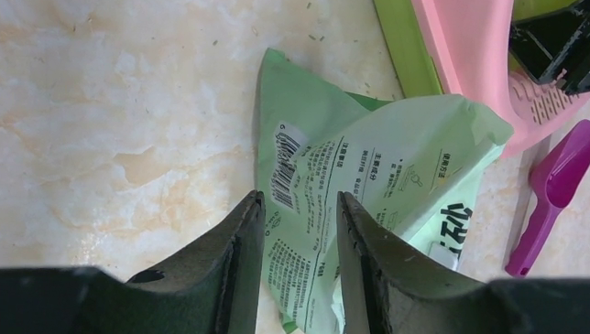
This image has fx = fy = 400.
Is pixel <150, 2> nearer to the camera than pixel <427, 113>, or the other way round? pixel <427, 113>
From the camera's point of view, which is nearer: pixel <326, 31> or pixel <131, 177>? pixel <131, 177>
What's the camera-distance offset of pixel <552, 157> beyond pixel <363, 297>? 0.430 metres
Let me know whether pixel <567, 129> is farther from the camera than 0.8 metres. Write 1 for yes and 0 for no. 0
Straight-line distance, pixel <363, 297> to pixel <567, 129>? 0.624 metres
